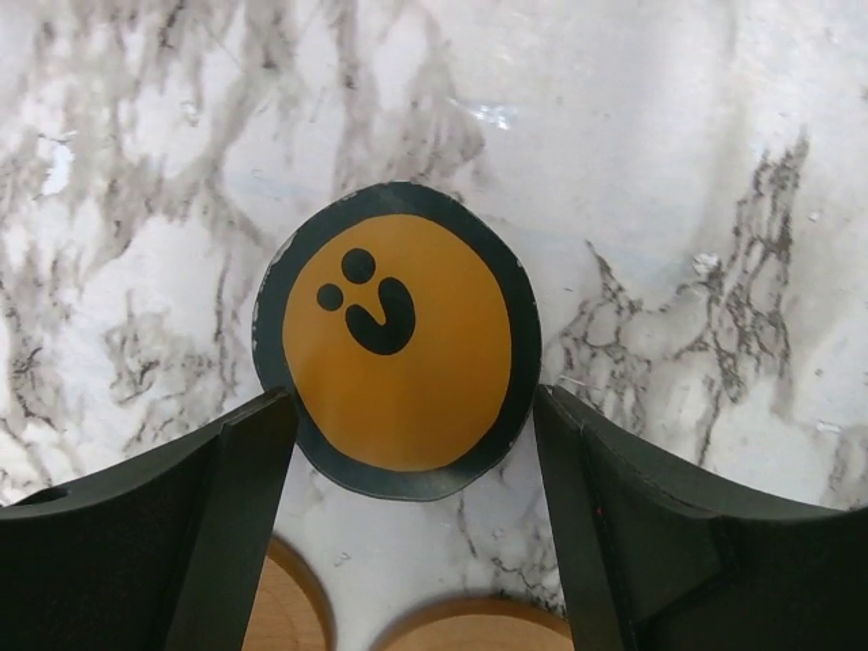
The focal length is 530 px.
Q1. Give me the width of the marked coaster at 396,322, please. Reply in plain English.
A1. Maybe 73 mm.

Q2. Give me the range from the camera to the marked coaster at 396,322. Reply in plain English.
A2. 140 mm from the camera.

Q3. How far does the tan coaster at 290,617 lie from the point of view of this shot? Reply in plain English.
A3. About 168 mm.

